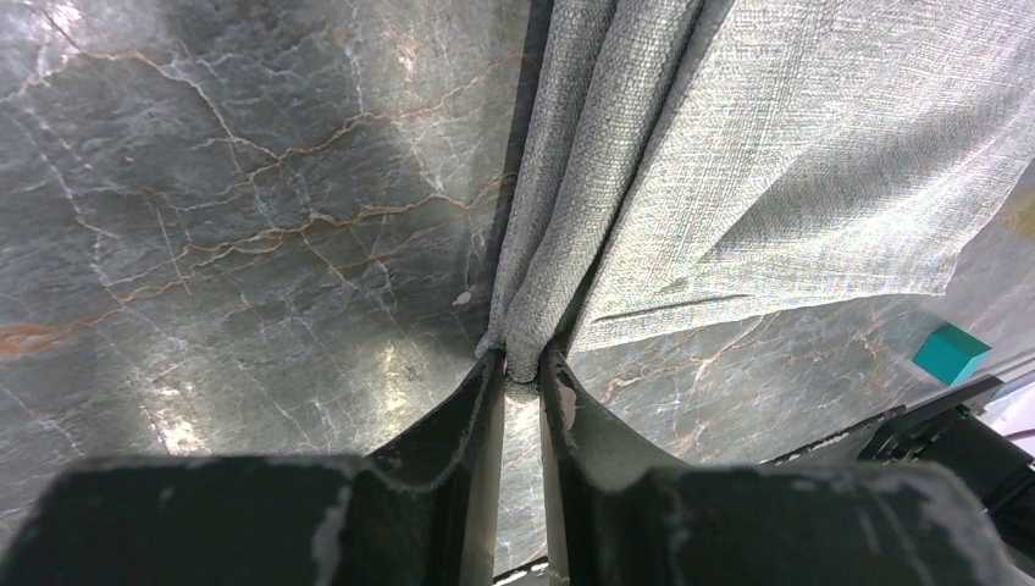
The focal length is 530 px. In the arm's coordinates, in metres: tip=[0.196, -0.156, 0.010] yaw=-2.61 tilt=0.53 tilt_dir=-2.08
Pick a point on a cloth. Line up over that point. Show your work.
Cloth: at (803, 141)
Going straight down, the gripper lands at: (519, 360)
Offset right in the image ≈ 0.092 m
Offset up in the image ≈ 0.049 m
Image right, in the arm's axes = (cos(yaw), sin(yaw)) = (cos(-2.61), sin(-2.61)) = (-0.862, -0.507)
Image up, in the arm's axes = (-sin(yaw), cos(yaw)) = (0.507, -0.862)
Move = offset right × image right + offset up × image up = 0.092 × (-0.862, -0.507) + 0.049 × (0.507, -0.862) = (-0.054, -0.089) m
New position = tip + move = (0.196, -0.156) + (-0.054, -0.089) = (0.142, -0.245) m
Distance to move = √((-0.054)² + (-0.089)²) = 0.104 m
Lined up to begin with (within 0.02 m)? 0.104 ≥ 0.02, so no
